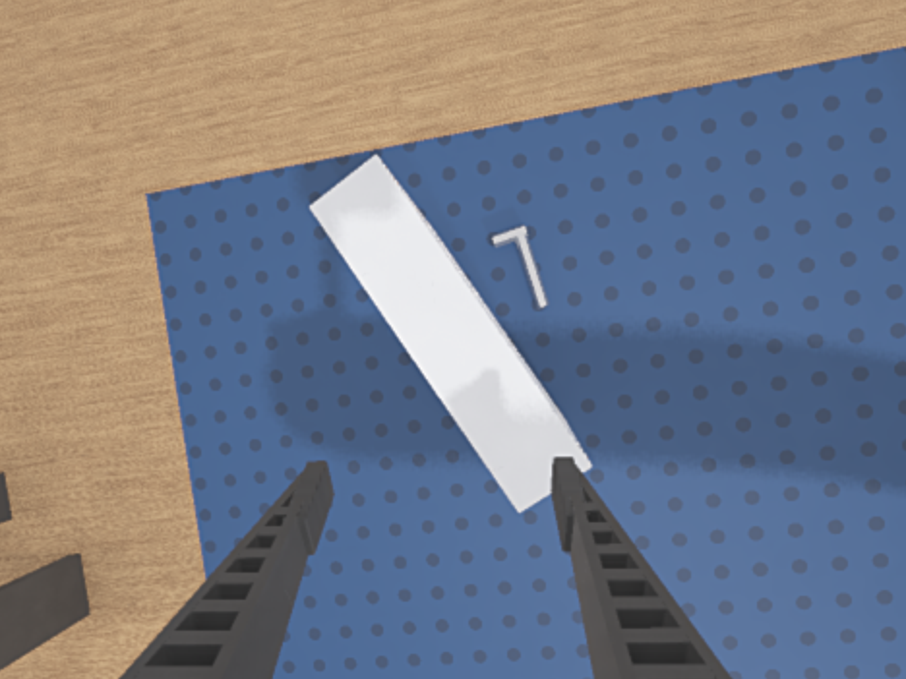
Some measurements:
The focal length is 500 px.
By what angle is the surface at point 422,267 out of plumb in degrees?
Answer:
90
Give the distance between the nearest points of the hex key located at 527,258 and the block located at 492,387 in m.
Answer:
0.030
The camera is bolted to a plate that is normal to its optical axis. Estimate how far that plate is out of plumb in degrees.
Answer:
82
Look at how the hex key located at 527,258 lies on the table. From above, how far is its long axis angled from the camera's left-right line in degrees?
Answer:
72
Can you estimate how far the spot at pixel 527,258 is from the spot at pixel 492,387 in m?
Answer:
0.166
